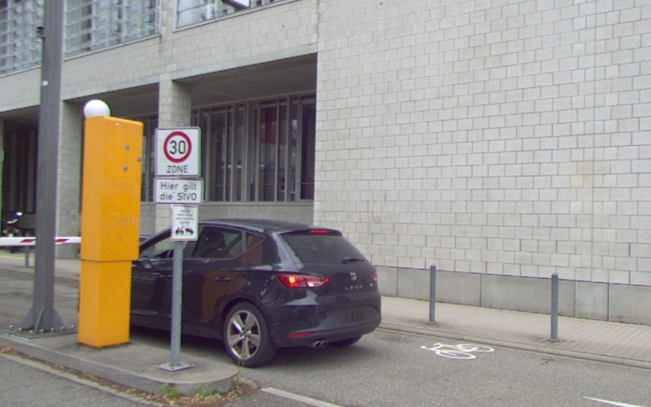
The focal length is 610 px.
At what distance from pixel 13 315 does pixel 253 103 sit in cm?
1134

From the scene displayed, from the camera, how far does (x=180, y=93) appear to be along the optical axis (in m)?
16.1

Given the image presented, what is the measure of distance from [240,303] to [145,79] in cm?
1181

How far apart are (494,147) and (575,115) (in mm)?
1411

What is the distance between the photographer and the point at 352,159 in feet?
39.6

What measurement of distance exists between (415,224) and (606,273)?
3.45m

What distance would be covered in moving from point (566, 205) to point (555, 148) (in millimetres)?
896

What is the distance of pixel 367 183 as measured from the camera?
1180cm

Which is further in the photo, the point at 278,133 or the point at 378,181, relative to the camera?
the point at 278,133

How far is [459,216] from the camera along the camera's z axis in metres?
10.5

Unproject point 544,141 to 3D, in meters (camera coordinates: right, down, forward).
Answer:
(3.54, -0.96, 9.60)

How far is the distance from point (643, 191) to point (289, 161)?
995 centimetres

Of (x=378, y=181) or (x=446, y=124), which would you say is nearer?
(x=446, y=124)

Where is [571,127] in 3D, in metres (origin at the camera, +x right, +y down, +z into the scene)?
(3.88, -1.15, 9.34)

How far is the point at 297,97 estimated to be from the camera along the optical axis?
17.2 m

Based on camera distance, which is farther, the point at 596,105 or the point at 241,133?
the point at 241,133

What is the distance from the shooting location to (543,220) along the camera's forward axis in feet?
31.4

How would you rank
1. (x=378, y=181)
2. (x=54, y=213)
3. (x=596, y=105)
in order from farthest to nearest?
(x=378, y=181) > (x=596, y=105) > (x=54, y=213)

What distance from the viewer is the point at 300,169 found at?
17032 millimetres

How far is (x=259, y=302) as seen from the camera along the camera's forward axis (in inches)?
234

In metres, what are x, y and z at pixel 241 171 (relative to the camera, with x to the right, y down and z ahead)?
(-2.49, -0.94, 18.47)

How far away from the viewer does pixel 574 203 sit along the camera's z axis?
9281 mm

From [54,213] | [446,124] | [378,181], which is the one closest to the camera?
[54,213]
